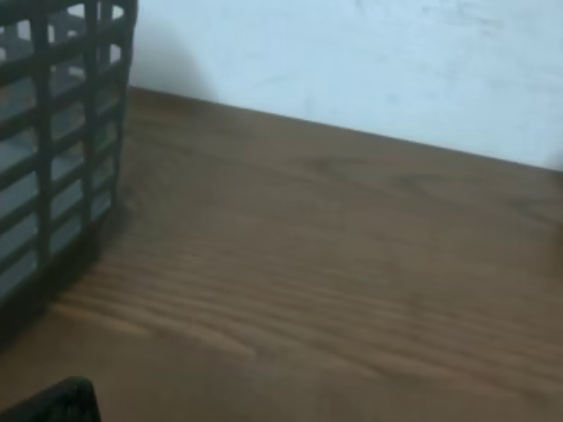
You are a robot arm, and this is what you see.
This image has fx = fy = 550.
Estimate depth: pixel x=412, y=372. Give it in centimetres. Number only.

32.5

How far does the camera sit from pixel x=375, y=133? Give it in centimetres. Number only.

60.2

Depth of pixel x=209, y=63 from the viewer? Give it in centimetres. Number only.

58.9

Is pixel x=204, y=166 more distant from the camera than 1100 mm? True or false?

False

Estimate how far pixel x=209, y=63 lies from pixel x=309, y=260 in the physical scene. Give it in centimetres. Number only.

28.0

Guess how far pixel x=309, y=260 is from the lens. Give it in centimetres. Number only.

40.6

